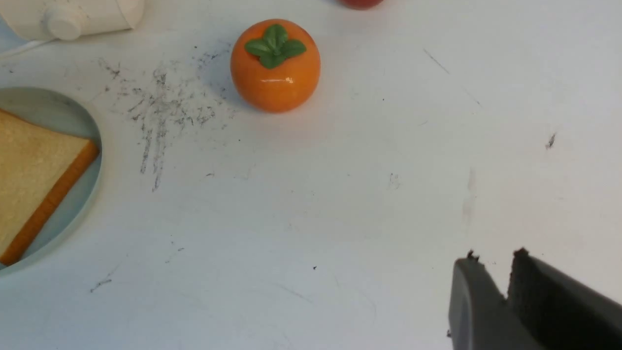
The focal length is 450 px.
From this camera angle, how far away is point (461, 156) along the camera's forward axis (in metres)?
0.411

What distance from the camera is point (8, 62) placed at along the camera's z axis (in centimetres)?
47.9

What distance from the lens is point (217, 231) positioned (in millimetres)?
375

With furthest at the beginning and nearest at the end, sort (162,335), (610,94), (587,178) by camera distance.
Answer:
(610,94) → (587,178) → (162,335)

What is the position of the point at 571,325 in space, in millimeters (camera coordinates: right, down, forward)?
(47, 27, 80)

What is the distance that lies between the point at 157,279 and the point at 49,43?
1.020ft

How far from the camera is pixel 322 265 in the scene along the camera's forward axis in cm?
35.7

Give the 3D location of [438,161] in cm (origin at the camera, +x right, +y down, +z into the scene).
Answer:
(11.7, -1.2, 40.8)

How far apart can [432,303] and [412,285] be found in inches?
0.76

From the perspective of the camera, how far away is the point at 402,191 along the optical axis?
0.392m

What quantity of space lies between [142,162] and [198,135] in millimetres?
56

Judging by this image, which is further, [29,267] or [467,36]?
[467,36]

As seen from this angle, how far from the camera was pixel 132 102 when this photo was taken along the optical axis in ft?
1.481

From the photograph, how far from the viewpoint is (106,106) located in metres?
0.449

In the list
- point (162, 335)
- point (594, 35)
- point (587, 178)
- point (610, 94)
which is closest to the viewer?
point (162, 335)

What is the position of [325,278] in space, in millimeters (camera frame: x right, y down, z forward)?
(11, 82, 352)

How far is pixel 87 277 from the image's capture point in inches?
14.04

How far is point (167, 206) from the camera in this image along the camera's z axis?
15.30 inches

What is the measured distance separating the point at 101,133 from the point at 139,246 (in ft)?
0.425

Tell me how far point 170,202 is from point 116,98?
0.139 meters

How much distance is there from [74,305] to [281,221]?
0.558ft

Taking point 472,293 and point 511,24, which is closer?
point 472,293

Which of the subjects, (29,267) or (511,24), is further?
(511,24)
